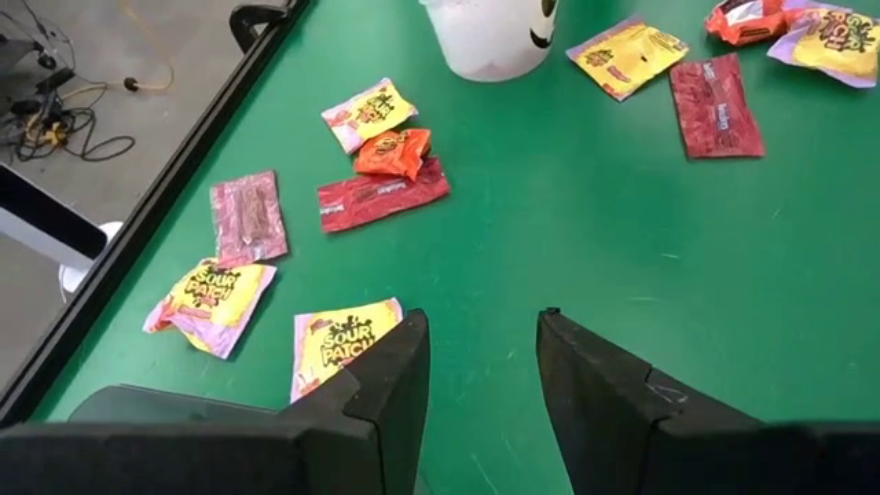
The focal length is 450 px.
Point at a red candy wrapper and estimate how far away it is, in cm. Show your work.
Pixel: (719, 128)
Endpoints: (680, 120), (745, 103)
Size in pixels = sqrt((745 - 680)**2 + (120 - 103)**2) = 67 px
Real size ~ 5.3 cm
Depth = focal length * real size / size in pixels = 450 * 5.3 / 67 = 35.6 cm
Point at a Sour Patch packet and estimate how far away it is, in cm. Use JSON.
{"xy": [630, 52], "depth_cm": 41.1}
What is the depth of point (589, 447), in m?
0.077
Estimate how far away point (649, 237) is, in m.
0.318
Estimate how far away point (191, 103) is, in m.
2.067
